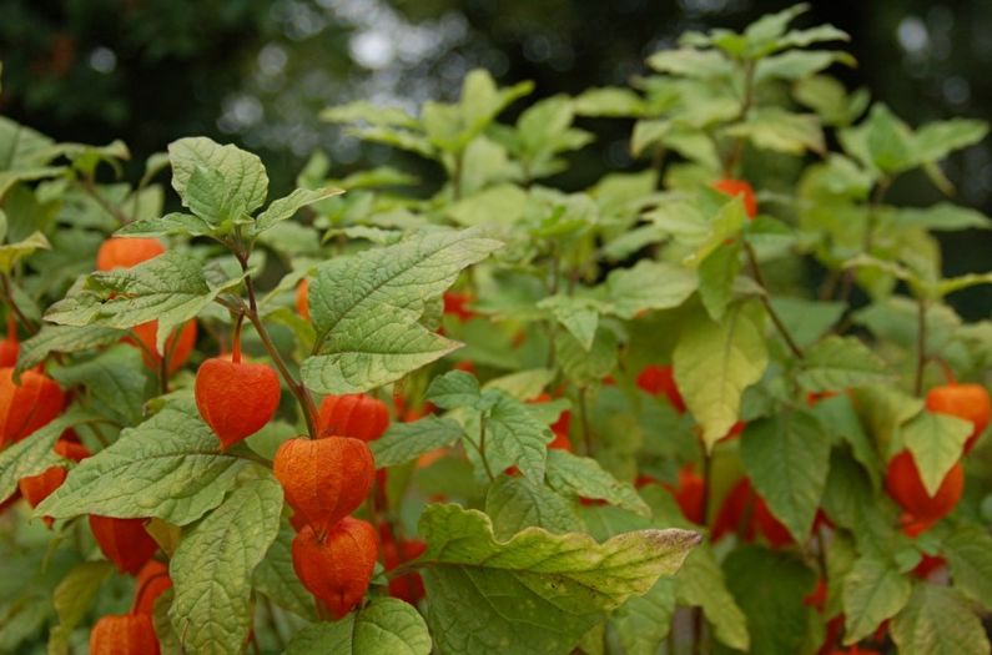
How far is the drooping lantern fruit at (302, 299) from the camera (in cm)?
81.2
